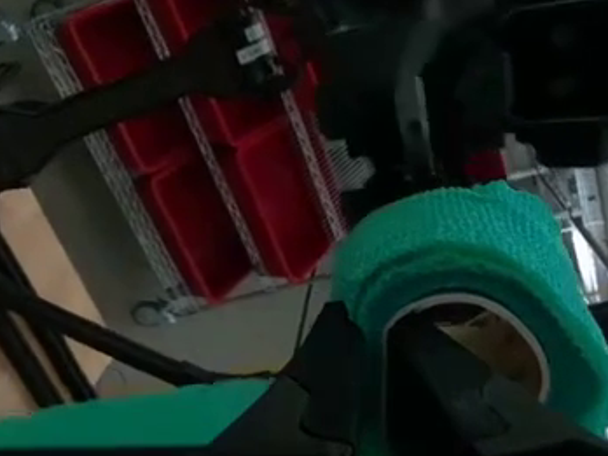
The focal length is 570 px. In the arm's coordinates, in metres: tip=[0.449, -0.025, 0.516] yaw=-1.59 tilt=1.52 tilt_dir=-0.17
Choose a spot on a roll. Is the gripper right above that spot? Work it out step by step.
Roll: pixel (469, 266)
Going straight down, the gripper lands at: (366, 326)
Error right in the image ≈ -0.013 m (measured in the arm's xy plane; from this camera angle, the point appears right of the landing spot)
Error up in the image ≈ -0.007 m (measured in the arm's xy plane; from this camera angle, the point appears above the landing spot)
Image right, in the arm's axes = (cos(yaw), sin(yaw)) = (cos(-1.59), sin(-1.59)) = (-0.019, -1.000)
Image up, in the arm's axes = (-sin(yaw), cos(yaw)) = (1.000, -0.019)
Move = error right × image right + error up × image up = -0.013 × (-0.019, -1.000) + (-0.007) × (1.000, -0.019) = (-0.007, 0.013) m
Target = tip + move = (0.449, -0.025) + (-0.007, 0.013) = (0.442, -0.012) m
Length of the move = √((-0.007)² + 0.013²) = 0.015 m
Lined up (within 0.02 m)? 0.015 < 0.02, so yes
